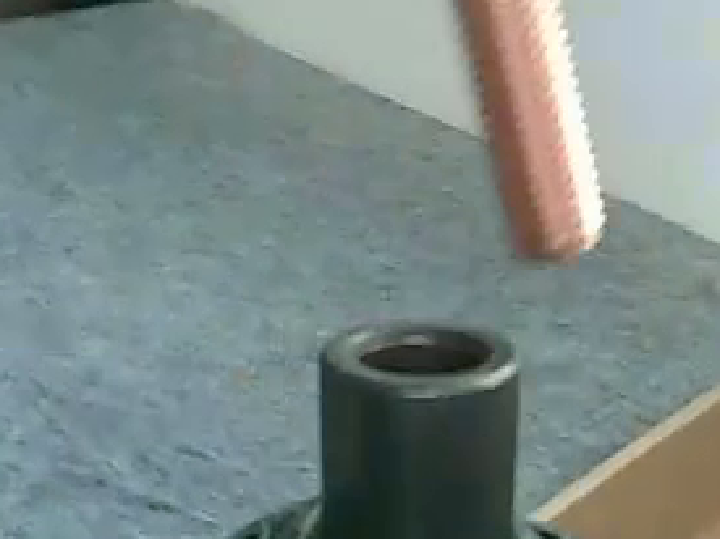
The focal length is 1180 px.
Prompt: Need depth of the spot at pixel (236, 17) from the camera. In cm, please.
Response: Around 74.7 centimeters.

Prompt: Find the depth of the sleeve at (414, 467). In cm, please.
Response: Around 10.1 centimeters.

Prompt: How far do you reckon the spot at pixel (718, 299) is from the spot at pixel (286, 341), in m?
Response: Around 0.183 meters.

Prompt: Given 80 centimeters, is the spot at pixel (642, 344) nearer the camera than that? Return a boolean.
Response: True

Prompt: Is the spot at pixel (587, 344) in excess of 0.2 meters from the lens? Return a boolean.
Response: True

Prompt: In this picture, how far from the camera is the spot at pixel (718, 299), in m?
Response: Around 0.477 meters.

